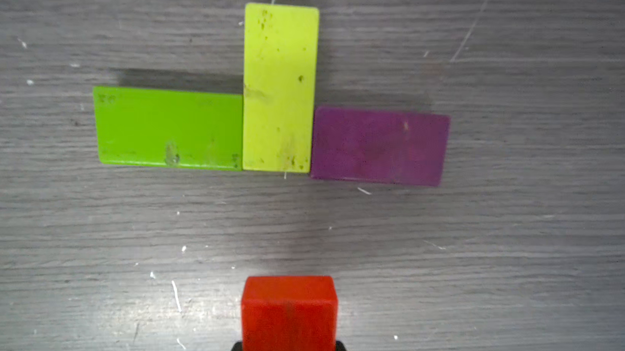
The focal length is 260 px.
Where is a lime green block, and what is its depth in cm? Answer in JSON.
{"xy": [156, 127], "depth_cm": 10.3}
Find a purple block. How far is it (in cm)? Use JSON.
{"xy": [374, 146], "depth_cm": 10.6}
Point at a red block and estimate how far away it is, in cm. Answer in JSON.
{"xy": [287, 305], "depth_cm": 7.1}
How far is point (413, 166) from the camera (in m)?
0.107
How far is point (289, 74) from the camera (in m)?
0.098
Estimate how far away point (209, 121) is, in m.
0.103
